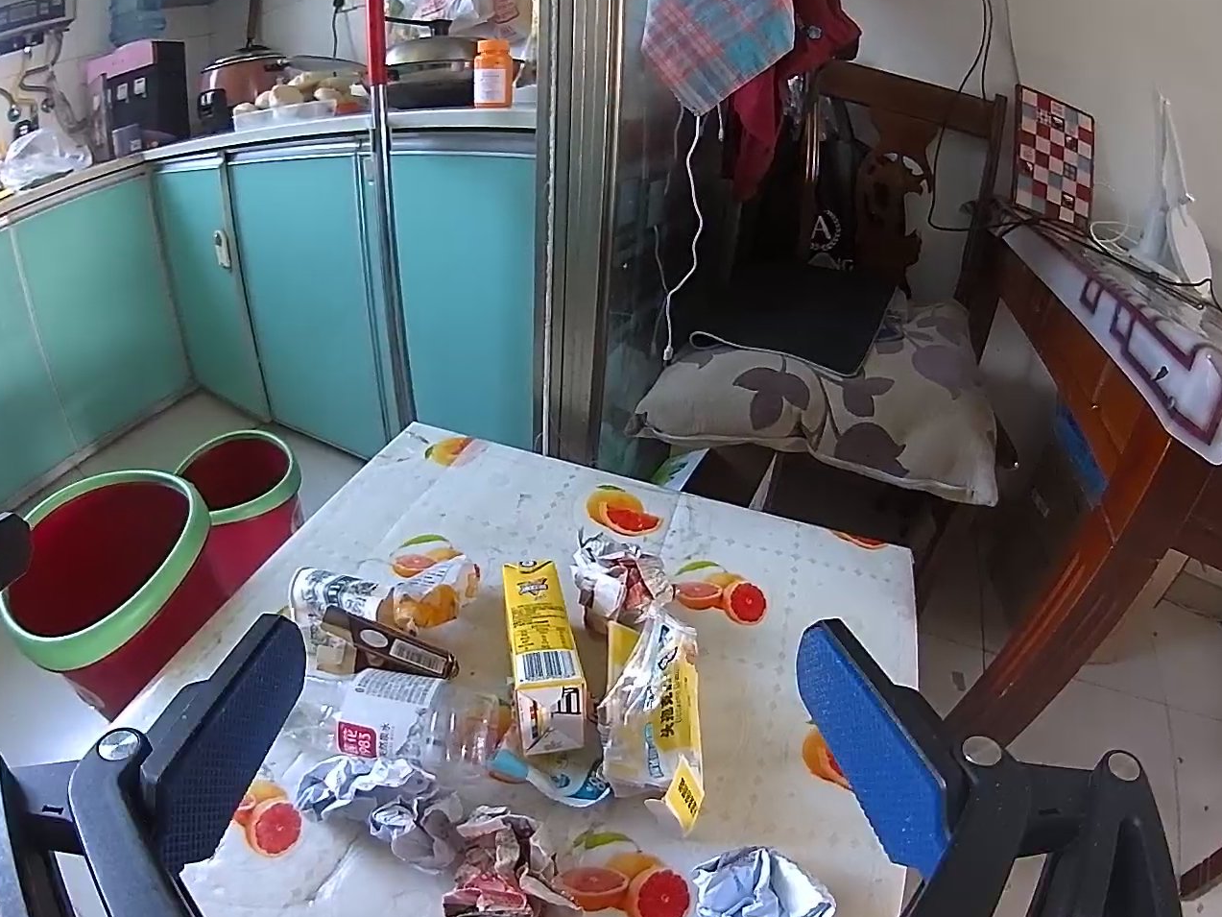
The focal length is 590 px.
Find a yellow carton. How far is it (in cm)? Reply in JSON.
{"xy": [549, 679], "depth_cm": 29.8}
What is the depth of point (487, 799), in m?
0.32
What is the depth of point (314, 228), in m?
1.01
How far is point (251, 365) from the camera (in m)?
1.35
